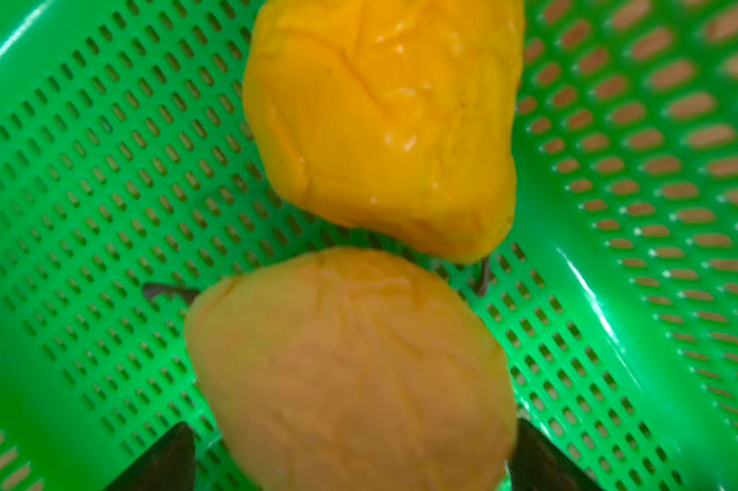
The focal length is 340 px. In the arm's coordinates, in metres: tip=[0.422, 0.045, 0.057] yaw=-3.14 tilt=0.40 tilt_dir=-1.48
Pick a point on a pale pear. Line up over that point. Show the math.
Pale pear: at (351, 371)
Where the gripper would land: (359, 370)
Offset right in the image ≈ -0.001 m
Offset up in the image ≈ 0.026 m
Image right, in the arm's axes = (cos(yaw), sin(yaw)) = (cos(-3.14), sin(-3.14)) = (-1.000, -0.002)
Image up, in the arm's axes = (-sin(yaw), cos(yaw)) = (0.002, -1.000)
Move = offset right · image right + offset up · image up = -0.001 · (-1.000, -0.002) + 0.026 · (0.002, -1.000) = (0.001, -0.026) m
New position = tip + move = (0.422, 0.045) + (0.001, -0.026) = (0.423, 0.019) m
Length of the move = √(0.001² + (-0.026)²) = 0.026 m
Lined up already (within 0.02 m)? 0.026 ≥ 0.02, so no
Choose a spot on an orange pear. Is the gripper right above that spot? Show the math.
Orange pear: at (388, 100)
Where the gripper would land: (359, 370)
Offset right in the image ≈ 0.006 m
Offset up in the image ≈ 0.081 m
Image right, in the arm's axes = (cos(yaw), sin(yaw)) = (cos(-3.14), sin(-3.14)) = (-1.000, -0.002)
Image up, in the arm's axes = (-sin(yaw), cos(yaw)) = (0.002, -1.000)
Move = offset right · image right + offset up · image up = 0.006 · (-1.000, -0.002) + 0.081 · (0.002, -1.000) = (-0.006, -0.081) m
New position = tip + move = (0.422, 0.045) + (-0.006, -0.081) = (0.416, -0.036) m
Length of the move = √((-0.006)² + (-0.081)²) = 0.081 m
Lined up (within 0.02 m)? 0.081 ≥ 0.02, so no
